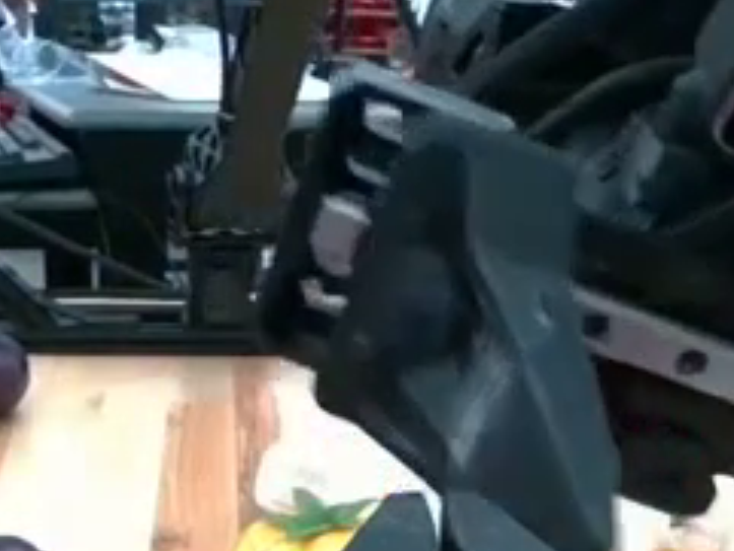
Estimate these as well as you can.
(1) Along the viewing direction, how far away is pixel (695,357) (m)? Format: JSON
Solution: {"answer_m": 0.194}
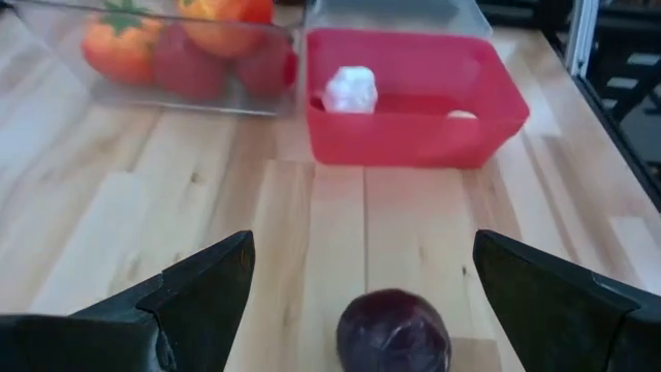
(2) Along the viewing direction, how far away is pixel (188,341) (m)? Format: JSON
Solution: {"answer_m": 0.069}
